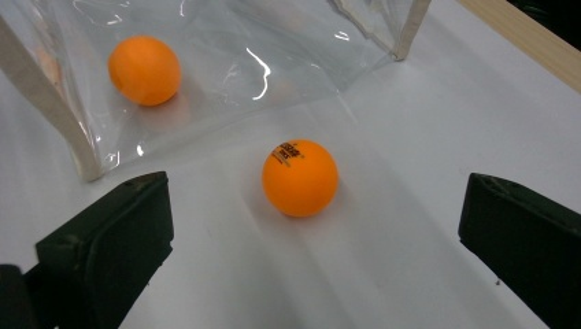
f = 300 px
1. From the camera's spot, on which side of the bagged ball @ (144, 69) should I tell someone to look for the printed orange ball @ (299, 178), right or left?
a: right b: left
a
2. Treating the image as a 2D array with row 0 at the bottom, is the printed orange ball @ (299, 178) in a higher-numbered row than the bagged ball @ (144, 69)?
a: yes b: no
b
3. To swap the places of the printed orange ball @ (299, 178) and the bagged ball @ (144, 69), which way in the image must the printed orange ball @ (299, 178) move, left or right?
a: left b: right
a
